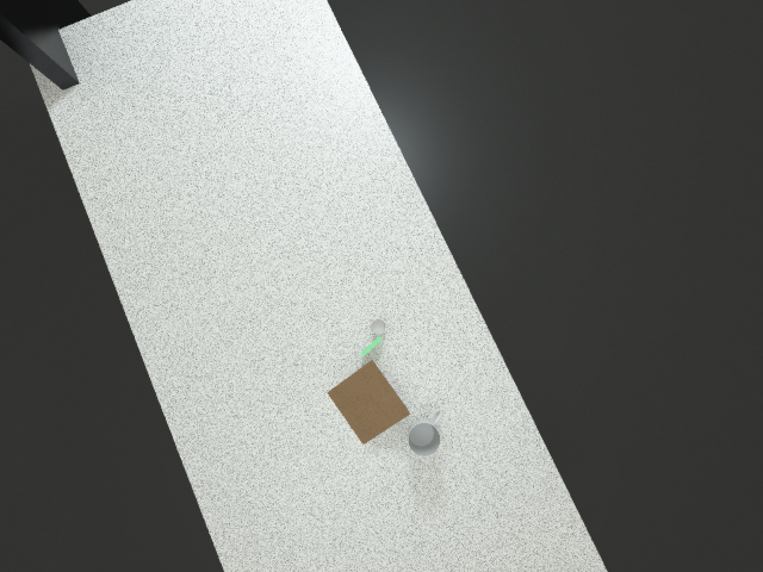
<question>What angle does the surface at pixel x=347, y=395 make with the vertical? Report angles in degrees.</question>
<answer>about 67°</answer>
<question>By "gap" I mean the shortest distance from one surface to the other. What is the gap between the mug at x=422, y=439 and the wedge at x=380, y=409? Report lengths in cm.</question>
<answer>about 2.3 centimetres</answer>
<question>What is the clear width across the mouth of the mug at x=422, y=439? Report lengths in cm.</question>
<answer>about 7.2 centimetres</answer>
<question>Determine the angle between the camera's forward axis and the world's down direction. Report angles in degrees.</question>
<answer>about 8°</answer>
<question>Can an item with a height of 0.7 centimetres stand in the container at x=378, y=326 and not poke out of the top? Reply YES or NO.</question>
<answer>YES</answer>
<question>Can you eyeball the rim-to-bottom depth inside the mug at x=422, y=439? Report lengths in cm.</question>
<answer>about 7.4 centimetres</answer>
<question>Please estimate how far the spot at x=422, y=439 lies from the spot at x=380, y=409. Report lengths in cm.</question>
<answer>about 12.9 centimetres</answer>
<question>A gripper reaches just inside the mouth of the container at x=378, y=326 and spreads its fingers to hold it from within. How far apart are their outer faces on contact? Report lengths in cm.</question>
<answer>about 3.5 centimetres</answer>
